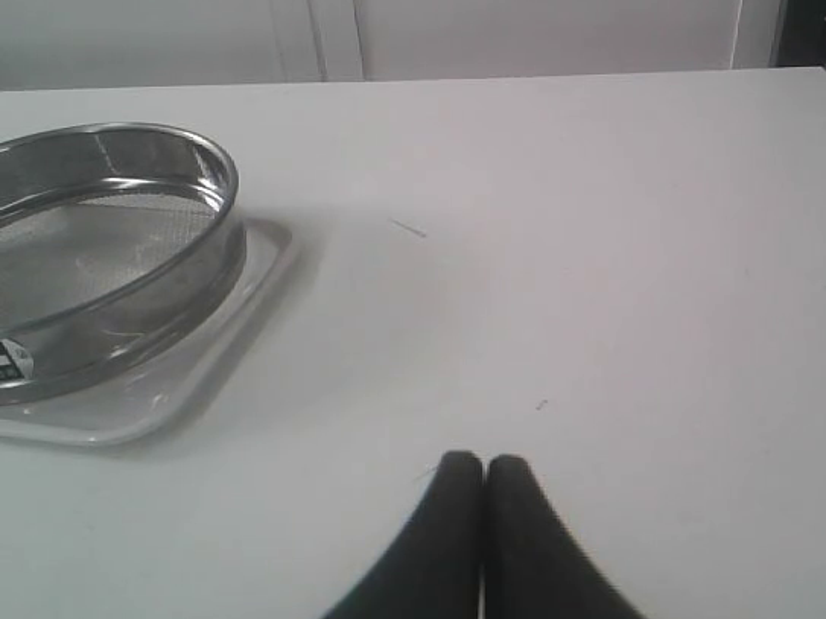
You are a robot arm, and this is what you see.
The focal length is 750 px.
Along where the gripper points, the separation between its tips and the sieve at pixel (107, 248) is 351 millimetres.
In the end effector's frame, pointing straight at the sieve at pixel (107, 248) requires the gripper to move down.
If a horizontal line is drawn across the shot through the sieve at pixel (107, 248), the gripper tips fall below it.
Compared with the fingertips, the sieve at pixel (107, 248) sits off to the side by 228 millimetres to the left.
